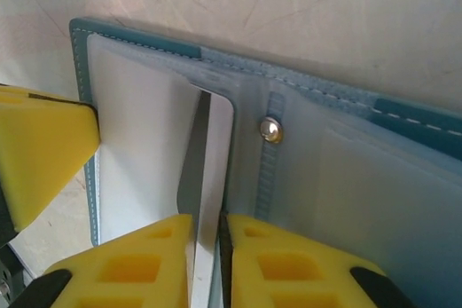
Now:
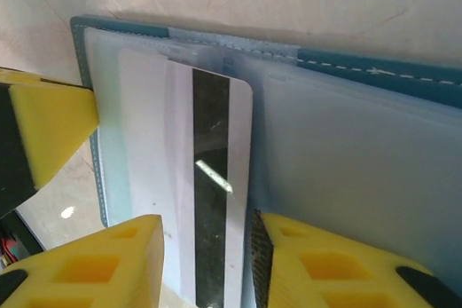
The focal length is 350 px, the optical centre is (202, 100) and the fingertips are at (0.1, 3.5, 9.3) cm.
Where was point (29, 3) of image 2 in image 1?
out of view
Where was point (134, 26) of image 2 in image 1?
[152, 39]
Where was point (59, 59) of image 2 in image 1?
[50, 64]
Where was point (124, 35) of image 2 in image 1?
[141, 49]
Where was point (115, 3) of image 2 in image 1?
[123, 10]
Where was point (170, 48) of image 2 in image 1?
[205, 73]
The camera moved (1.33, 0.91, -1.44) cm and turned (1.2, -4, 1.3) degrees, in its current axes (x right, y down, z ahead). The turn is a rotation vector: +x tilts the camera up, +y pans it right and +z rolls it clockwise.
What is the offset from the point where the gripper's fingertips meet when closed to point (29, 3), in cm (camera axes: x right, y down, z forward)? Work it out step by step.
Match in image 1: out of view, so can't triangulate
Depth by eye ~ 16.7 cm
Right of the camera = (x - centre x) * depth / focal length = (29 - 202) * 16.7 / 350 = -8.3 cm
Down from the camera = (y - centre y) * depth / focal length = (3 - 100) * 16.7 / 350 = -4.6 cm
Offset = (right, down, depth) - fingertips = (-8.3, -4.6, 16.7) - (0.1, 3.5, 9.3) = (-8.4, -8.1, 7.4) cm
If I closed now, would that point be between the fingertips? no
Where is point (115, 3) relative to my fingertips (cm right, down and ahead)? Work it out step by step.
Match in image 1: (123, 10)
Lens distortion: small
Corrected for the turn = (123, 10) rotated by (-1.2, 4, -1.3) degrees = (147, 20)
Disparity in x = 147 - 115 = 32 px
Pixels from centre = 147 - 202 = -55 px
Depth = (focal length * move right - pixels from centre * move ahead) / disparity = (350 * 1.33 - (-55) * (-1.44)) / 32 = (465.5 - 79.2) / 32 = 386.3 / 32 = 12.1 cm
Right of the camera = (x - centre x) * depth / focal length = (115 - 202) * 12.1 / 350 = -3.0 cm
Down from the camera = (y - centre y) * depth / focal length = (3 - 100) * 12.1 / 350 = -3.4 cm
Offset = (right, down, depth) - fingertips = (-3.0, -3.4, 12.1) - (0.1, 3.5, 9.3) = (-3.1, -6.9, 2.8) cm
If I closed now, would that point be between the fingertips? no
